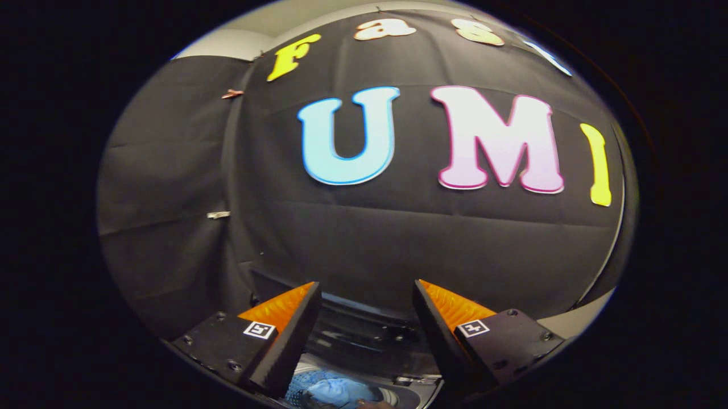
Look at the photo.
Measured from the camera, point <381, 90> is 42.2 cm away.
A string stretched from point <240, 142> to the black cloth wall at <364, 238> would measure 77.5 cm.
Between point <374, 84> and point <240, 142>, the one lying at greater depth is point <240, 142>.
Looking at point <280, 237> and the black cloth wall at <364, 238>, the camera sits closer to the black cloth wall at <364, 238>.
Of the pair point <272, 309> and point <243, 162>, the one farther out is point <243, 162>.
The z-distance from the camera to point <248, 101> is 62.7 cm.
